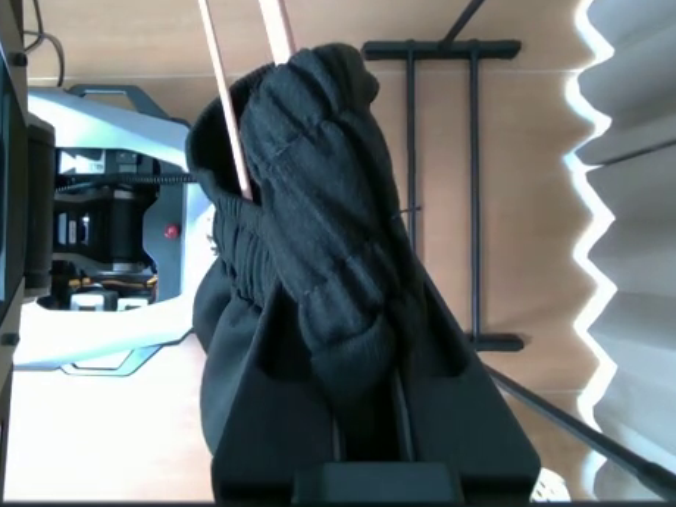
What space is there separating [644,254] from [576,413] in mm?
486

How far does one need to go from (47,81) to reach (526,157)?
4.229 feet

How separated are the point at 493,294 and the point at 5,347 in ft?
3.746

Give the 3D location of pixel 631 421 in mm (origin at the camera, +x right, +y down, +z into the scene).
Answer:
(710, 407, 1175)

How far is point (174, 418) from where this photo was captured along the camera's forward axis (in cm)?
124.9

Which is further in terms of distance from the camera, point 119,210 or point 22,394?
point 22,394

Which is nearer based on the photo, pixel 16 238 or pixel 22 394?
pixel 16 238

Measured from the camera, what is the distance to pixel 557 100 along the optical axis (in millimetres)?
1294

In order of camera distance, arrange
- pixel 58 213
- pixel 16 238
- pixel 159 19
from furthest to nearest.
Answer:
pixel 159 19, pixel 58 213, pixel 16 238

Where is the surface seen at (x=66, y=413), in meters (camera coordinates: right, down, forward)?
(-0.738, 0.436, 1.222)

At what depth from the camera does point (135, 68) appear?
1.194 metres

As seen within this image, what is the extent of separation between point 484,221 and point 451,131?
0.833 ft

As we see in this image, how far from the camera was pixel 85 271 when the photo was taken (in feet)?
3.456

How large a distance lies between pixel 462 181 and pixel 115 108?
865 millimetres

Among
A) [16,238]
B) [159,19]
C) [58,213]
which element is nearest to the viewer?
[16,238]

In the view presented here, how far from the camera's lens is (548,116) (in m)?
1.293

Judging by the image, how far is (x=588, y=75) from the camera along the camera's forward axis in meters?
1.235

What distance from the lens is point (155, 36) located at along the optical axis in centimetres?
119.5

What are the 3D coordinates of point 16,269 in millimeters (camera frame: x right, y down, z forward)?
(-285, 14, 395)

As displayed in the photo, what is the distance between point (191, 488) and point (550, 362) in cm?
103.5

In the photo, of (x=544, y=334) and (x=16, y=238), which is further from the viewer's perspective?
(x=544, y=334)

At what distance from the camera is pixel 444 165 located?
1.266m

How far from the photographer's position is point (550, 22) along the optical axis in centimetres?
128.8
